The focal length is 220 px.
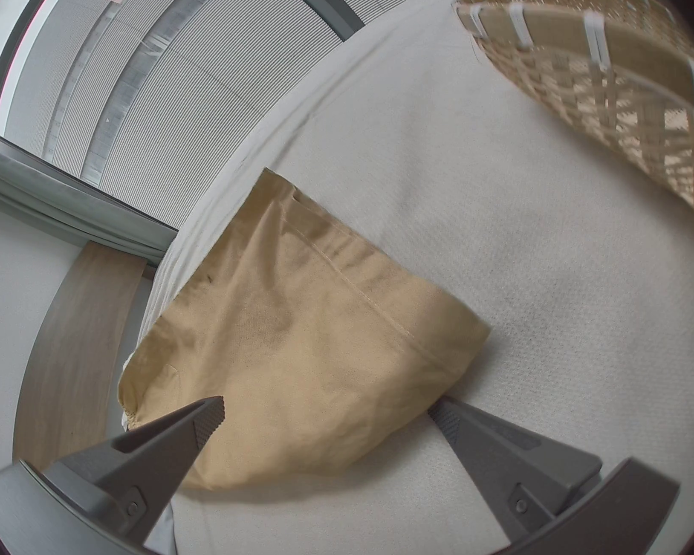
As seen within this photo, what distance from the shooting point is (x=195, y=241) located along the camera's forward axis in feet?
1.631

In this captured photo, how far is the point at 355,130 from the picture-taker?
212mm

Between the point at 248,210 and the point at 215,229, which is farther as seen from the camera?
the point at 215,229

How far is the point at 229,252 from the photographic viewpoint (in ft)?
0.614

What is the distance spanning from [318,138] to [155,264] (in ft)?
4.429

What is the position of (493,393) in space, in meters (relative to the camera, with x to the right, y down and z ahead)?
(0.057, 0.043, 0.069)

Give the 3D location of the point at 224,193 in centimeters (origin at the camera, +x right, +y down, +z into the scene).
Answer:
(-30.7, -21.8, 49.1)

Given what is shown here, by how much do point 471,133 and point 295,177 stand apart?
0.195 m

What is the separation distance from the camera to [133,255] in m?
0.940

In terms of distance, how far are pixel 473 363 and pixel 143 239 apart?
1444 mm

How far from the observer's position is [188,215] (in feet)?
3.373

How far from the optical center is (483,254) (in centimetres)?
9.3

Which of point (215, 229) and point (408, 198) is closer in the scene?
point (408, 198)

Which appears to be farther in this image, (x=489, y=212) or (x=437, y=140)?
(x=437, y=140)

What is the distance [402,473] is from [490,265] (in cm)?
9.8

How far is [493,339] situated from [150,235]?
4.704 feet

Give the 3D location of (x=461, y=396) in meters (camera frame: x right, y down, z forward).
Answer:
(0.046, 0.046, 0.075)

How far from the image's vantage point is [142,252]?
3.098 ft

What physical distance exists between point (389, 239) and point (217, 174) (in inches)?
46.11

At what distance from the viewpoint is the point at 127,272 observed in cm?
86.5

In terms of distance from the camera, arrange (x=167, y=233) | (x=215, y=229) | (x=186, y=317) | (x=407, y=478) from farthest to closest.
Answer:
(x=167, y=233), (x=215, y=229), (x=186, y=317), (x=407, y=478)

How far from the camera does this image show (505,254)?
8.6 cm

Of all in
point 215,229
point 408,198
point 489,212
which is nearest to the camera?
point 489,212
